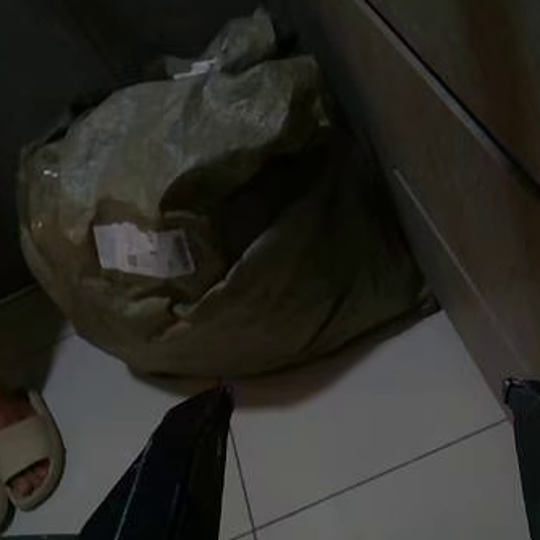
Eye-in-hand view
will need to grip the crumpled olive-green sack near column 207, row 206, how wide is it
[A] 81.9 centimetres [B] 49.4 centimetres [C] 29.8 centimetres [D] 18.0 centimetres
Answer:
B
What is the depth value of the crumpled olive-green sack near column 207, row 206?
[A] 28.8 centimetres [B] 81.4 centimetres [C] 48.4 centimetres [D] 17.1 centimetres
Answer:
B
